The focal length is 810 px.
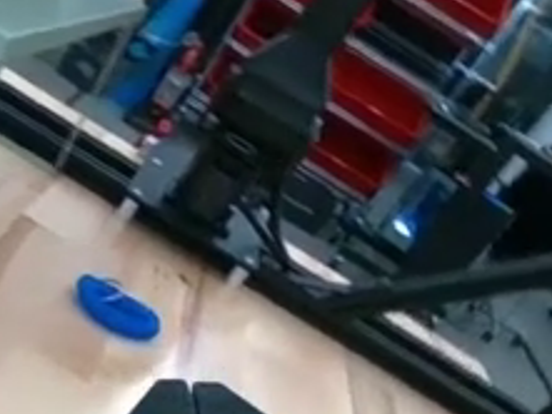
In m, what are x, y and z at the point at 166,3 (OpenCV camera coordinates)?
(-0.508, -0.914, 3.713)

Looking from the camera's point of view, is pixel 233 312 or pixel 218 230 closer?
pixel 233 312

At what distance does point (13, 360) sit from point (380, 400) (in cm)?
33.9

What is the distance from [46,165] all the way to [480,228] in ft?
10.927

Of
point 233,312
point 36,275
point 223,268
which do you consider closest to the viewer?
point 36,275

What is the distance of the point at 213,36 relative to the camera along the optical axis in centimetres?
380.2

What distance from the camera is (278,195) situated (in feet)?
2.216

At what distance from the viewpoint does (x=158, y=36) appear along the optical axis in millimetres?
3721

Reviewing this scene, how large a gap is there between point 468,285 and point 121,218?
0.290m

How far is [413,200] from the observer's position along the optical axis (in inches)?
154.54

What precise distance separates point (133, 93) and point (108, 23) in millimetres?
3275

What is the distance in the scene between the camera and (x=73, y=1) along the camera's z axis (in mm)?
468

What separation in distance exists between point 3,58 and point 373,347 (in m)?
0.468

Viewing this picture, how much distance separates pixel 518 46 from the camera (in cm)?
425.6

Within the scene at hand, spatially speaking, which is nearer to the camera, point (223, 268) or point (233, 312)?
point (233, 312)

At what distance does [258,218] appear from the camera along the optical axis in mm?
713

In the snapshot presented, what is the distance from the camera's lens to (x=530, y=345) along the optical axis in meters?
4.299

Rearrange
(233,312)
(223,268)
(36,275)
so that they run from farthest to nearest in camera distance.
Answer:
(223,268) > (233,312) > (36,275)

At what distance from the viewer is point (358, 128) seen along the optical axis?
3944 millimetres

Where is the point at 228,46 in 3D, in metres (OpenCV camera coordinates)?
(-0.234, -0.733, 3.816)

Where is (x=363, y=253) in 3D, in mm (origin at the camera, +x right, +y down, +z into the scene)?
(383, 220, 3882)

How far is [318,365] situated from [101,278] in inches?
7.54

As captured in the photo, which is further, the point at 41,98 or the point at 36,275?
the point at 41,98
